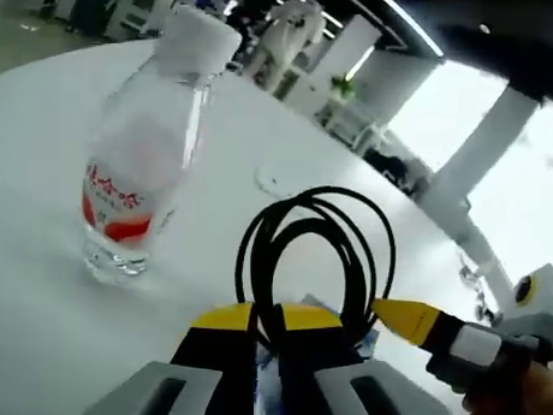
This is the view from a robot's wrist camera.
From the camera, how far is the surface at (386, 57)? No need to be exact.
493 cm
camera to the surface at (289, 256) distance pls
No need to be exact.
31 cm
Estimate the camera's range to the surface at (262, 21). No need to be exact.
206 cm
From this vantage point, how far off is the surface at (184, 131)? No need to be exact.
10 cm
I'd like the distance from the camera to the surface at (161, 221). No need to be exact.
12 cm
What is the distance between the camera and the surface at (311, 79)? No need to be exact.
286 cm
How far off is the surface at (311, 225) from whoever took this picture? No need to be exact.
17 cm
Find the distance between the surface at (311, 79) and the surface at (262, 21). No need to be exact.
103 cm
